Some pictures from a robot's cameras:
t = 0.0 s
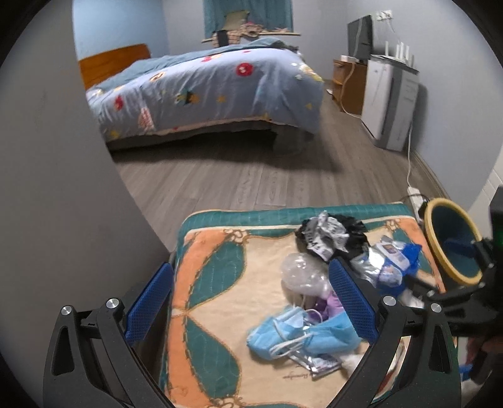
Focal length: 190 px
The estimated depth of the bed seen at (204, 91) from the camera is 793 millimetres.
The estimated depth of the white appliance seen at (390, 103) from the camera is 804 millimetres.
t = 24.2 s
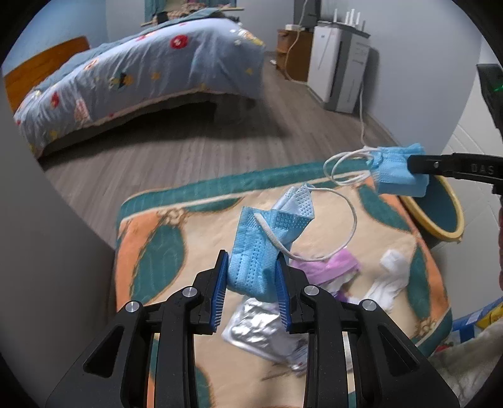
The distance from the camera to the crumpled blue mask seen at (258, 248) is 105 millimetres.
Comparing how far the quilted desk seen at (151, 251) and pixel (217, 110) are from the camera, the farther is pixel (217, 110).
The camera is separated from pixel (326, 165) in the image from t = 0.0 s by 896 millimetres.
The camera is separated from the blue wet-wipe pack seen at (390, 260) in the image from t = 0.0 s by 204 millimetres.
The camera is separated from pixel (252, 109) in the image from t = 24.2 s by 994 millimetres.
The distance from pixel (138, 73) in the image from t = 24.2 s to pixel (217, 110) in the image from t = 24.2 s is 432 millimetres.
